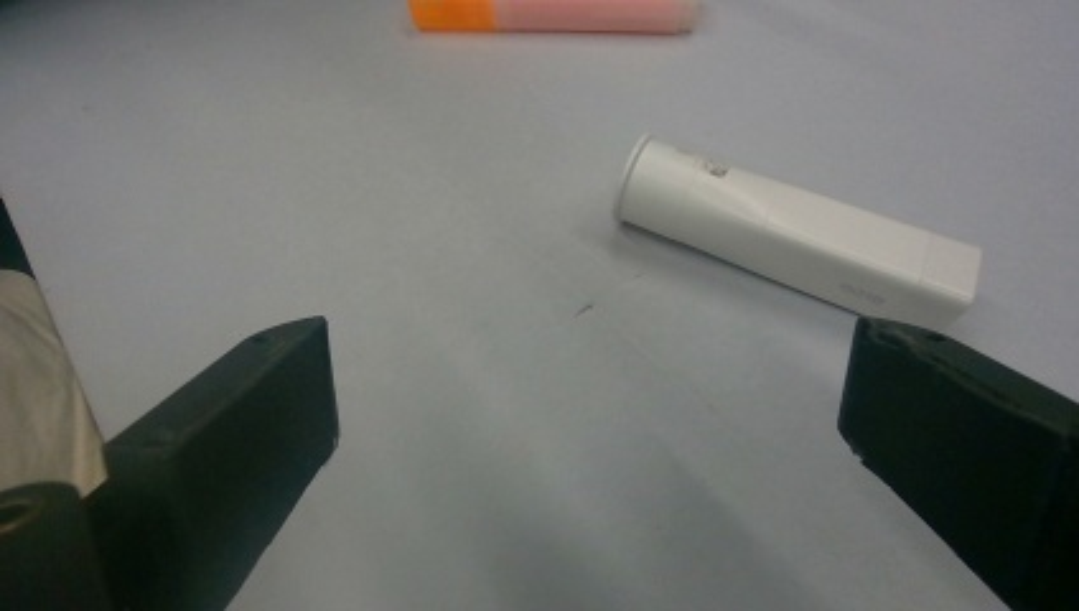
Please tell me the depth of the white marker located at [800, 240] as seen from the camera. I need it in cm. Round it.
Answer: about 14 cm
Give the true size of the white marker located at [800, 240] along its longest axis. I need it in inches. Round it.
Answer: about 3 in
